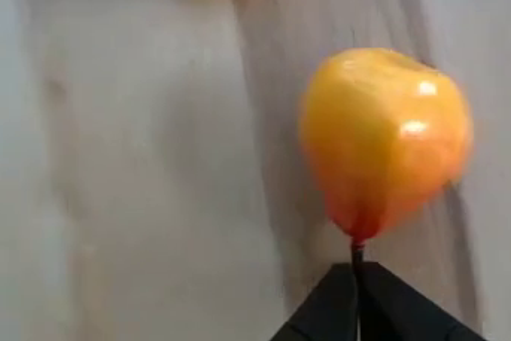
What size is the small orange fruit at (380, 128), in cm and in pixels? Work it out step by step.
Real size ≈ 3.4 cm
Opposite edges: (338, 54), (423, 204)
Size in pixels = √((423 − 338)² + (204 − 54)²) = 172 px
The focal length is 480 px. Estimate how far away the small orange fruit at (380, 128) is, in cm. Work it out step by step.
Depth = focal length × real size / size in pixels = 480 × 3.4 / 172 = 9.5 cm
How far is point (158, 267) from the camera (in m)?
0.118
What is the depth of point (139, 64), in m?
0.114
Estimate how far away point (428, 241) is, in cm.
11.0
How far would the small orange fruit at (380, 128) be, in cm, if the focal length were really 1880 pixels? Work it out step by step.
Depth = focal length × real size / size in pixels = 1880 × 3.4 / 172 = 37.2 cm
